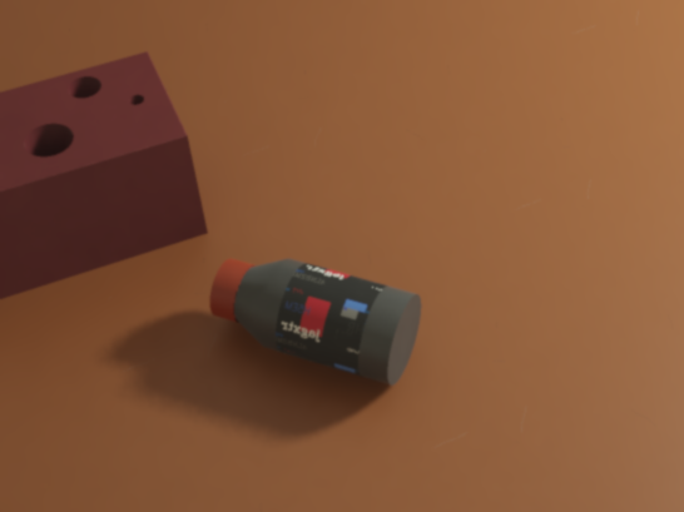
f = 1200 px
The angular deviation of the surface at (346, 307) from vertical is 72°.
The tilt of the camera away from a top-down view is 42°.
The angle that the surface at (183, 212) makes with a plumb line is 0°.
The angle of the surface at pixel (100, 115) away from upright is 90°.
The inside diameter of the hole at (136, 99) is 0.3 in.
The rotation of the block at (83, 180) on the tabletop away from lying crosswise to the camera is 22°.
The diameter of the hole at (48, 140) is 1.0 in.
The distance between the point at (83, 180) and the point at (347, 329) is 6.1 in.
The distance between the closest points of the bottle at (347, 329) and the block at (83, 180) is 2.0 in.
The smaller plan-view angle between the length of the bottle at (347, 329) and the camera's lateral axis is 23°.
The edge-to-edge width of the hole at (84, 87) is 0.7 in.
